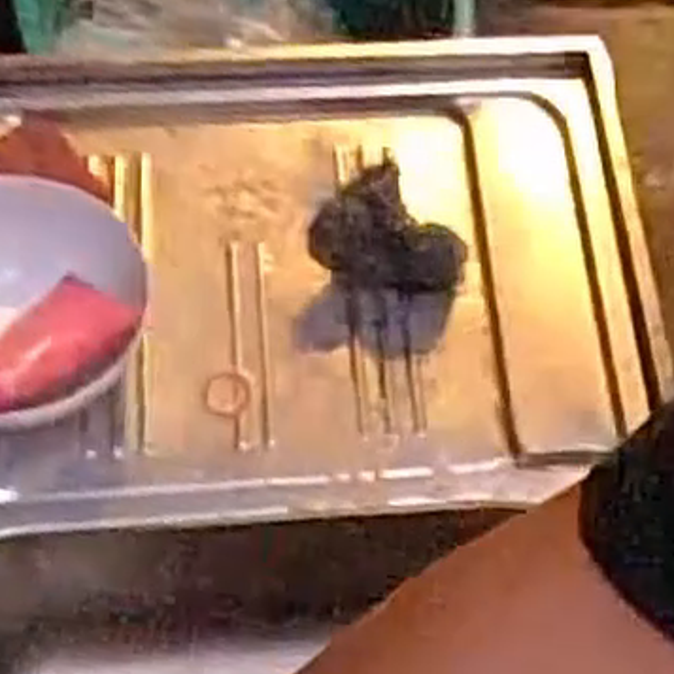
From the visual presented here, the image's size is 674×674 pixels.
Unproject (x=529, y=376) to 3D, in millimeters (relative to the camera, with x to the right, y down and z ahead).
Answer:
(113, 23, 781)

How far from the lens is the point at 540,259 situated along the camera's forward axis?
0.82 meters

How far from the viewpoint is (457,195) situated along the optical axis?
844 millimetres

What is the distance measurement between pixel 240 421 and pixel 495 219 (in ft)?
0.68

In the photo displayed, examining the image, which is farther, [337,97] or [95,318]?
[337,97]

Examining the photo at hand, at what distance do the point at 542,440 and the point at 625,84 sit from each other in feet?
4.29

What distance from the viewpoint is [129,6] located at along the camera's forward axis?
1.32 meters

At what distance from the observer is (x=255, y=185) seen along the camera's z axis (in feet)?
2.81

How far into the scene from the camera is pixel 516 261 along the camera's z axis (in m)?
0.82

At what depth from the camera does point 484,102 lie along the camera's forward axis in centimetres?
87.2

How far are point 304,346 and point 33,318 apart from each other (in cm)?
15.7

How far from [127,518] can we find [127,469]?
2.9 cm

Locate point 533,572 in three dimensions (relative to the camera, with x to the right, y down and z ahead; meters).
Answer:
(0.048, 0.058, 0.323)

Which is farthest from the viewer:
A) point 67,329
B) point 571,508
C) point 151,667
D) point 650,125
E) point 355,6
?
point 650,125

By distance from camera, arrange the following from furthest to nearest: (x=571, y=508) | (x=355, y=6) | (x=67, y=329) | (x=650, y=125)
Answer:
(x=650, y=125) > (x=355, y=6) > (x=67, y=329) > (x=571, y=508)

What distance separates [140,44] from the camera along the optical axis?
4.359ft

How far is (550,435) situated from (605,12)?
52.31 inches

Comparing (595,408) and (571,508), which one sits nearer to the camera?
(571,508)

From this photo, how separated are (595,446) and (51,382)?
30.3 cm

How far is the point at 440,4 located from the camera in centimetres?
153.3

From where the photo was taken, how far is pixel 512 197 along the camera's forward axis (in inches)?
33.18

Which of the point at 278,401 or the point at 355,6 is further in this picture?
the point at 355,6

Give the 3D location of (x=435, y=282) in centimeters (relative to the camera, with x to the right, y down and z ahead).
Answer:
(5.9, -3.3, 80.0)
